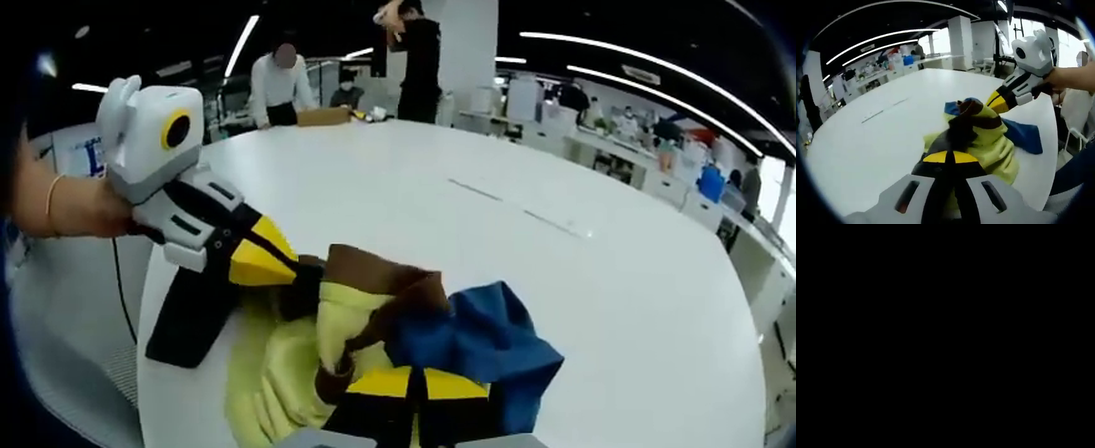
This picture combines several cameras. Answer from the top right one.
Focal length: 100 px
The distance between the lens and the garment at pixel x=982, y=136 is 15.8 cm.
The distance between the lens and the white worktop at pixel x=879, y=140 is 22.3 cm.
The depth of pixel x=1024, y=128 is 20.2 cm.
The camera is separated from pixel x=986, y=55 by 373.9 cm.
